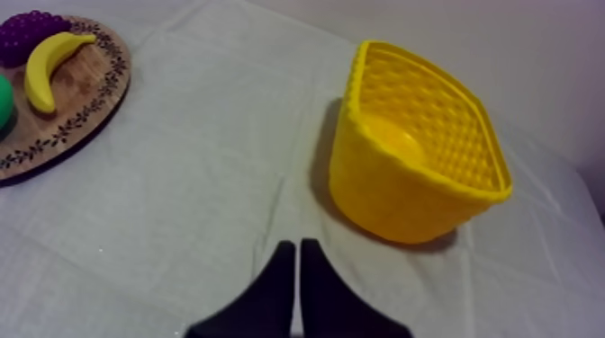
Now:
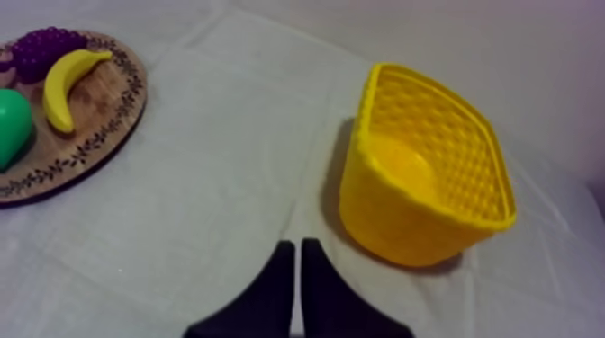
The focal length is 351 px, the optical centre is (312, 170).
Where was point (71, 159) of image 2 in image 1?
[52, 139]
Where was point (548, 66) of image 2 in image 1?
[535, 49]
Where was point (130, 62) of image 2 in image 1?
[114, 44]
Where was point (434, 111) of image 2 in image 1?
[423, 89]
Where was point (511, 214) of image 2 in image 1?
[507, 186]
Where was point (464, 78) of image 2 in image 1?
[451, 62]
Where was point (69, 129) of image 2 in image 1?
[51, 110]
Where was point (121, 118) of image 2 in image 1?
[105, 97]
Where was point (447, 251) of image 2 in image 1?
[442, 226]
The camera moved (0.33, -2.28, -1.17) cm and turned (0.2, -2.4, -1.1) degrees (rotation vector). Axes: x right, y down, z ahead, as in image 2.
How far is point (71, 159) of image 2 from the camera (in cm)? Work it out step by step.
Same point in image 1: (52, 139)
Lens distortion: too large to triangulate
Depth by eye ~ 29.1 cm
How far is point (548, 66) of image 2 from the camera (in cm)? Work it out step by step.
Same point in image 1: (535, 49)
Lens distortion: too large to triangulate
Depth by eye ~ 53.7 cm
